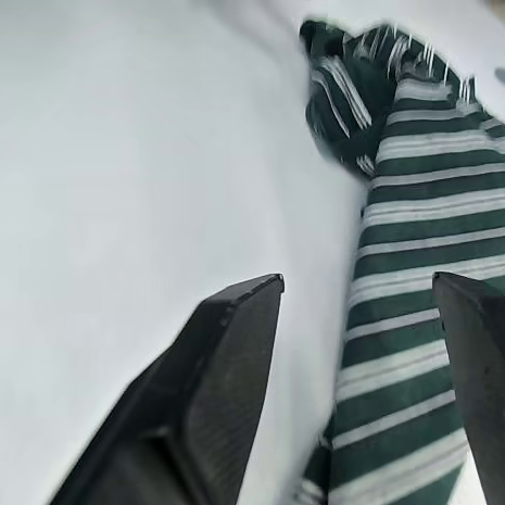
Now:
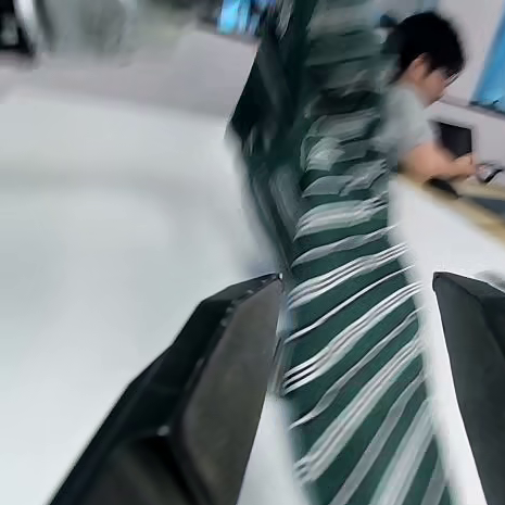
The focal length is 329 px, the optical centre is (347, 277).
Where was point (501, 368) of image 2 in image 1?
on the gripper
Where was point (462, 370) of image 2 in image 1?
on the gripper
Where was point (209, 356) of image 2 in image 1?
on the gripper
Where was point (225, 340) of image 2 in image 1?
on the gripper
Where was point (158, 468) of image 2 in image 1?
on the gripper
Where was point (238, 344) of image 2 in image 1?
on the gripper
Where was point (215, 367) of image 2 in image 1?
on the gripper
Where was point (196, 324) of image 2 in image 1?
on the gripper
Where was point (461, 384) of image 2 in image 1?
on the gripper
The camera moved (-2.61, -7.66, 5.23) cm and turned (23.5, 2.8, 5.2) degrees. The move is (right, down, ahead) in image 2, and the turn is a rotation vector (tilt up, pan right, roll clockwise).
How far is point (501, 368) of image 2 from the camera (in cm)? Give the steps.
Same point in image 1: it moves with the camera, so can't triangulate
Depth ~ 6.1 cm
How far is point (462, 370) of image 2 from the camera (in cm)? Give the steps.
Same point in image 1: it moves with the camera, so can't triangulate
Depth ~ 8.0 cm
